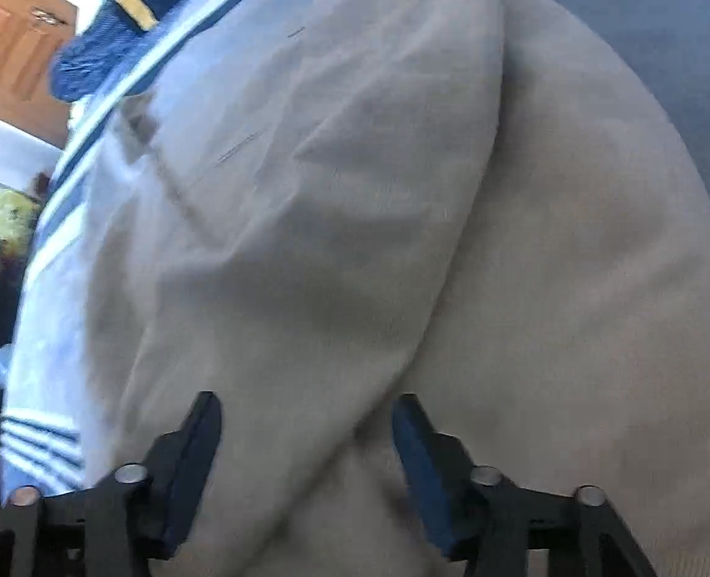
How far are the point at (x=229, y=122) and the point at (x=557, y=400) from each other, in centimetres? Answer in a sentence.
The distance separating the point at (x=229, y=122) and the point at (x=557, y=400) is roughly 26.4 cm.
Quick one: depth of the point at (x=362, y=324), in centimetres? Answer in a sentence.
Seen from the camera, the point at (x=362, y=324) lies at a depth of 15.2 cm.
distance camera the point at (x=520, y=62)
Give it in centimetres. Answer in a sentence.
The point at (x=520, y=62) has a depth from the camera of 15.9 cm.
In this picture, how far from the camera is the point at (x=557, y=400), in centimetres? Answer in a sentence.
Along the camera's viewing axis, the point at (x=557, y=400) is 11.4 cm out.
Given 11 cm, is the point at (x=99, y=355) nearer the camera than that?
no
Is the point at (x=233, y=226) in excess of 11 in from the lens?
no
